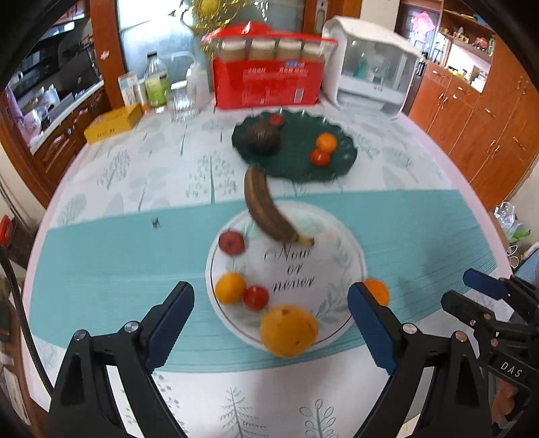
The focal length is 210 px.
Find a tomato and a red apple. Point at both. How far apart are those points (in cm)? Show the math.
Tomato: at (256, 297), depth ≈ 20.7 cm
Red apple: at (231, 242), depth ≈ 23.7 cm
Offset in the image plane ≈ 6.3 cm
Depth offset = 23.7 − 20.7 = 3.0 cm
Total distance = √(offset in the image plane² + depth offset²) = √(6.3² + 3.0²) = 7.0 cm
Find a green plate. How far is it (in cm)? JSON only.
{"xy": [296, 165], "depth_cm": 34.6}
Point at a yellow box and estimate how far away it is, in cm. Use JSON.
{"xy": [113, 123], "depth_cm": 40.6}
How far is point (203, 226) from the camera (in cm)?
27.6
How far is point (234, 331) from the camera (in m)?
0.204
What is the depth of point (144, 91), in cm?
44.0
